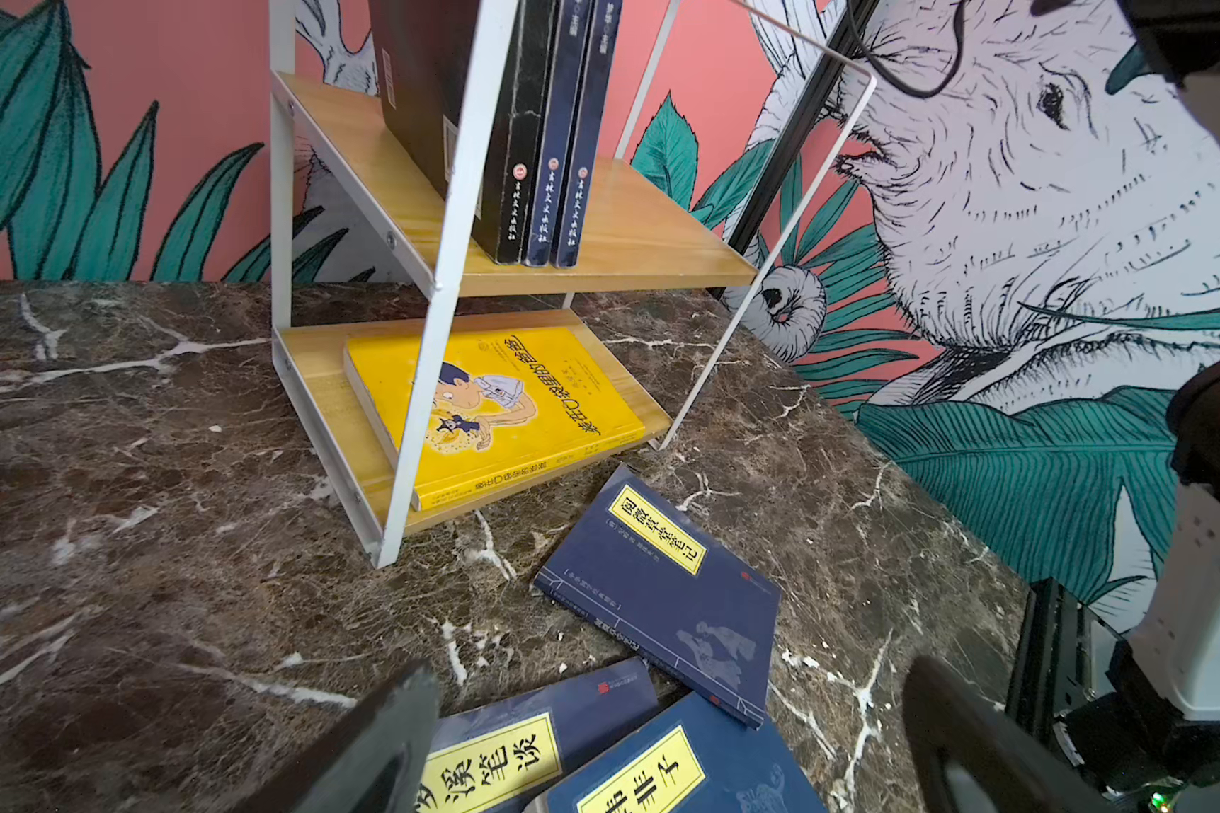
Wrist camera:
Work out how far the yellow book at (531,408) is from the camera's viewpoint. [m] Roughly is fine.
The camera is 0.41 m from the yellow book at (531,408).
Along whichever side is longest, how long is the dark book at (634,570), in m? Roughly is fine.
Approximately 0.18 m.
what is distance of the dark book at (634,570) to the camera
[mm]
Roughly 386 mm.
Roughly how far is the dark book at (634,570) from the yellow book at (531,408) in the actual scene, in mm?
Close to 154 mm.
